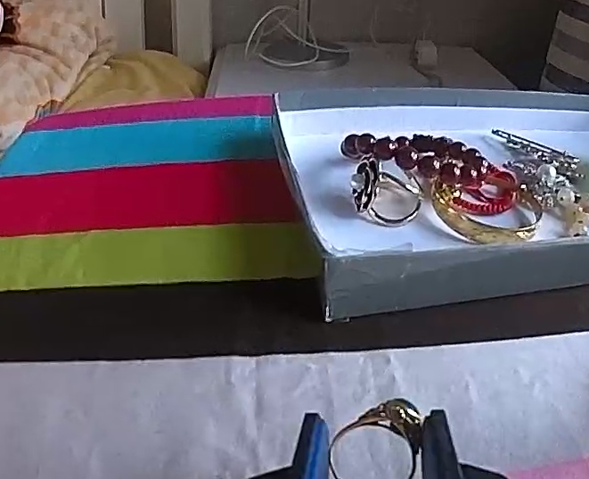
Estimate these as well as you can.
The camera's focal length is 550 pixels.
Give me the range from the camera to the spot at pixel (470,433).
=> The depth is 17.8 cm.
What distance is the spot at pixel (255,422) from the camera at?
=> Its depth is about 18.6 cm.
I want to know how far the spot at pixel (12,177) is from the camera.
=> It's about 33.2 cm away.
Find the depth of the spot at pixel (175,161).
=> The spot at pixel (175,161) sits about 33.5 cm away.
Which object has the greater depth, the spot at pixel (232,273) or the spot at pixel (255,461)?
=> The spot at pixel (232,273) sits farther back.
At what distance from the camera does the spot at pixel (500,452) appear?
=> Its depth is about 17.1 cm.
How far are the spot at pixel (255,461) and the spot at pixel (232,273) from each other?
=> Approximately 9.8 cm.
